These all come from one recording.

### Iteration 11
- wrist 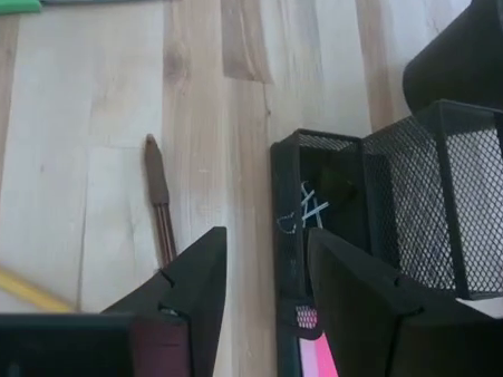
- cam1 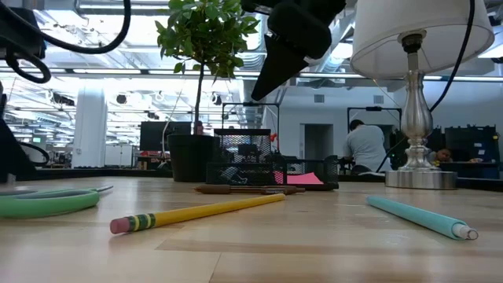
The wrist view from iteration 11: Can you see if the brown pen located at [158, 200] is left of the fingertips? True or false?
true

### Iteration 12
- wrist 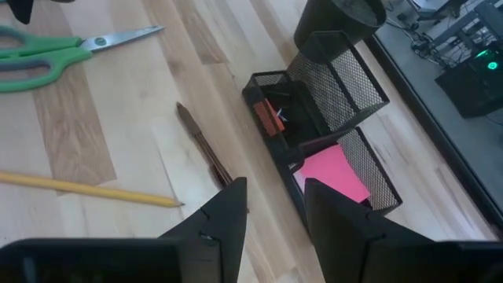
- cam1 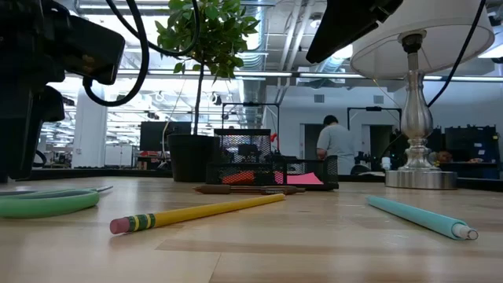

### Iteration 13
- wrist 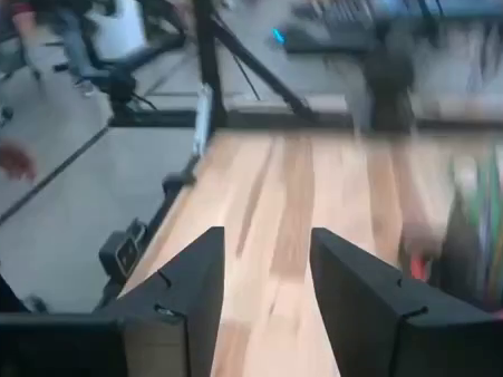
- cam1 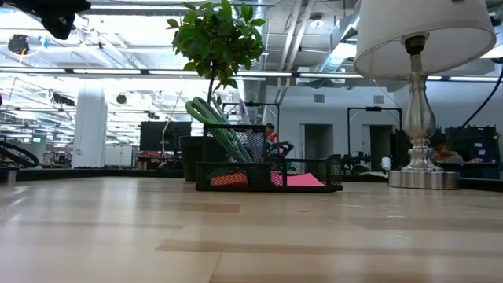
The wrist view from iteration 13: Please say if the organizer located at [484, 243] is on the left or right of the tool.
right
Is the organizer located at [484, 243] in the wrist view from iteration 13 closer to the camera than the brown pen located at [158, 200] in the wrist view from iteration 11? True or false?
false
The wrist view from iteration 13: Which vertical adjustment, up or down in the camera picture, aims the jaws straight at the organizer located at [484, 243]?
down
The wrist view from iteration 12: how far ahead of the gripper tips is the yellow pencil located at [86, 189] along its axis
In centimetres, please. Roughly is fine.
approx. 10 cm
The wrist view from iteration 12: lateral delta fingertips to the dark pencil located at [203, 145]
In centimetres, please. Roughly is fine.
6 cm to the left
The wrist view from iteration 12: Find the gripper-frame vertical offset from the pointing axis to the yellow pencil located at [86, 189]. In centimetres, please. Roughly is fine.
6 cm down
